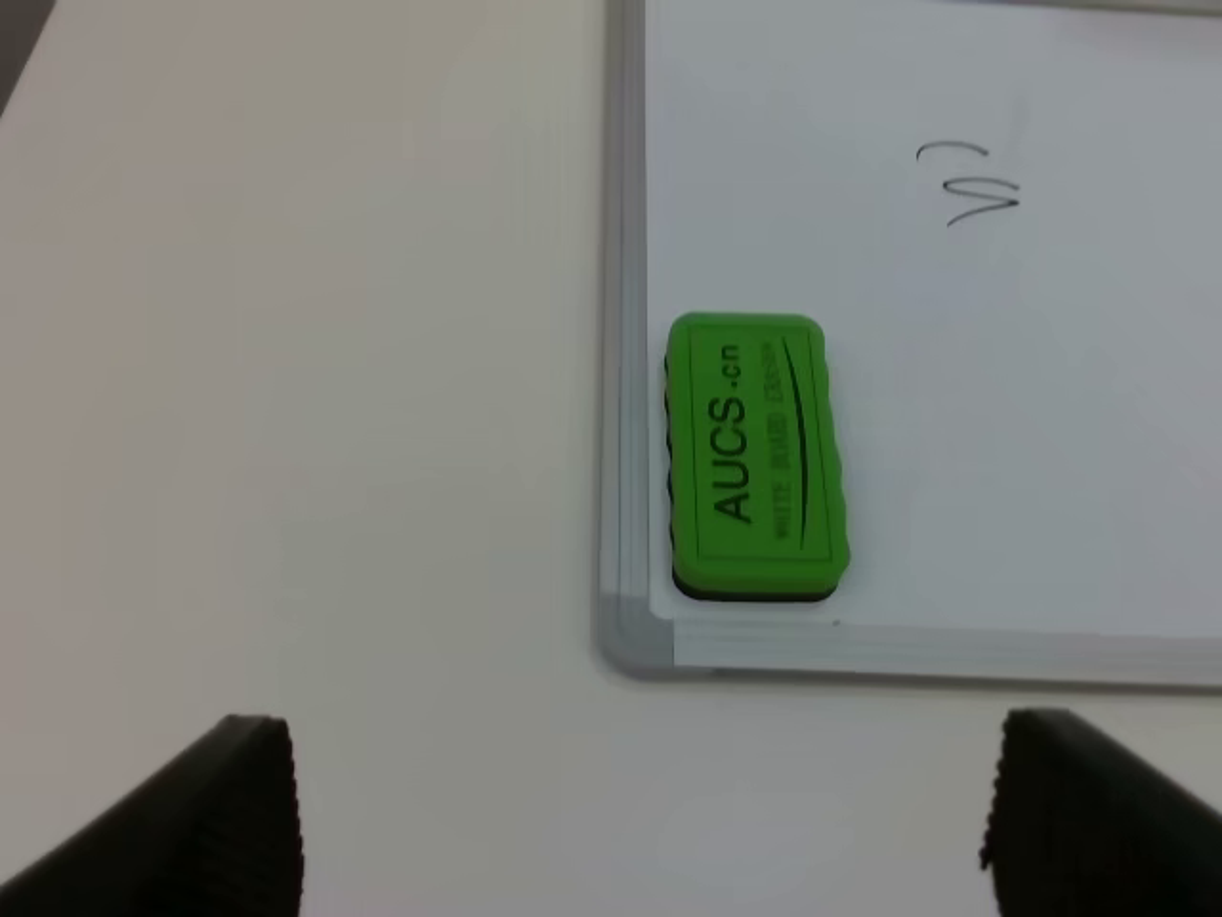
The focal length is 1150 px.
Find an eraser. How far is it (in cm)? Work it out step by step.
Pixel: (751, 459)
Edges: (671, 460), (837, 452)
Size in the image = sqrt((837 - 671)^2 + (460 - 452)^2) = 166 px
Real size: about 5.9 cm
Depth = focal length * real size / size in the image = 1150 * 5.9 / 166 = 40.9 cm
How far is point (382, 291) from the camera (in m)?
0.468
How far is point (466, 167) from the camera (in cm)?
50.5
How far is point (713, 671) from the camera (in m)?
0.386
